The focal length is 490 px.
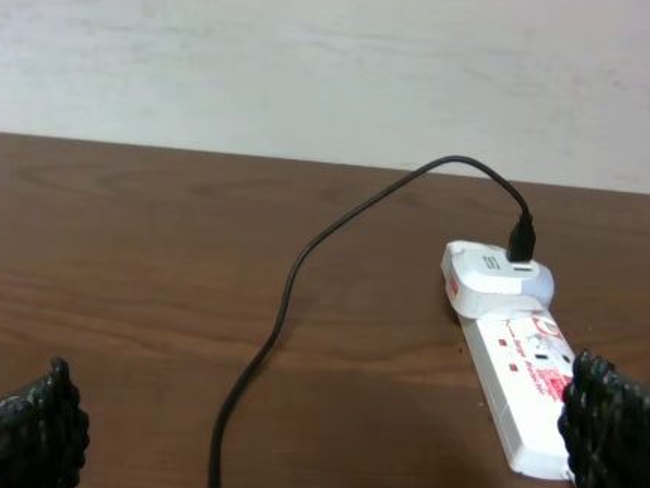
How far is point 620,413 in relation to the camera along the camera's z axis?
7.9cm

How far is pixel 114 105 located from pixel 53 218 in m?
0.19

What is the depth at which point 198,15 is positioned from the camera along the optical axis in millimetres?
525

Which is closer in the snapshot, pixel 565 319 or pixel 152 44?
pixel 565 319

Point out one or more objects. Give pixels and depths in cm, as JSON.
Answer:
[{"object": "black plug", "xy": [523, 240], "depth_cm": 34.4}, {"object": "socket", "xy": [530, 376], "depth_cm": 30.1}]

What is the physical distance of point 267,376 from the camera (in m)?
0.31

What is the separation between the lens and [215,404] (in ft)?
0.95

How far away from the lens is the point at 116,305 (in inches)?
14.06

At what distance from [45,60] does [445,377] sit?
21.66 inches

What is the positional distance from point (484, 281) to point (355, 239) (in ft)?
0.50

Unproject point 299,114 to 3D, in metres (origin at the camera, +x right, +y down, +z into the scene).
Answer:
(-0.031, -0.155, 0.584)

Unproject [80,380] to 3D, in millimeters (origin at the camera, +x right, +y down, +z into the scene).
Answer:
(-151, 84, 296)

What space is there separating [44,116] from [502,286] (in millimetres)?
559

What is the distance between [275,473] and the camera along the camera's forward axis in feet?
0.85

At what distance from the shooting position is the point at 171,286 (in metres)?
0.38

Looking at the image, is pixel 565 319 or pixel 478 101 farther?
pixel 478 101

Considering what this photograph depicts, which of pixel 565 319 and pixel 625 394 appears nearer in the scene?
pixel 625 394

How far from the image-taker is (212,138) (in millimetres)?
600
